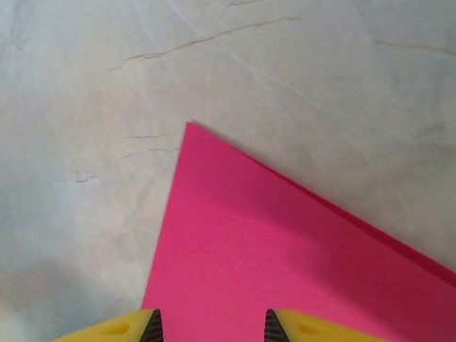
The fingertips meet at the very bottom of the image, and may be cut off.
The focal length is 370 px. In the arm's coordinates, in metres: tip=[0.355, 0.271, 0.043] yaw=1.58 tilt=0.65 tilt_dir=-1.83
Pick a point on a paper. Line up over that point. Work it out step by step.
Paper: pixel (252, 244)
Spot straight below the gripper: (269, 277)
Error right in the image ≈ -0.006 m
Error up in the image ≈ 0.010 m
Image right, in the arm's axes = (cos(yaw), sin(yaw)) = (cos(1.58), sin(1.58)) = (-0.009, 1.000)
Image up, in the arm's axes = (-sin(yaw), cos(yaw)) = (-1.000, -0.009)
Move = error right × image right + error up × image up = -0.006 × (-0.009, 1.000) + 0.010 × (-1.000, -0.009) = (-0.010, -0.006) m
Target = tip + move = (0.355, 0.271) + (-0.010, -0.006) = (0.345, 0.265) m
Distance to move = √((-0.010)² + (-0.006)²) = 0.012 m
Lined up to begin with (within 0.02 m)? 0.012 < 0.02, so yes
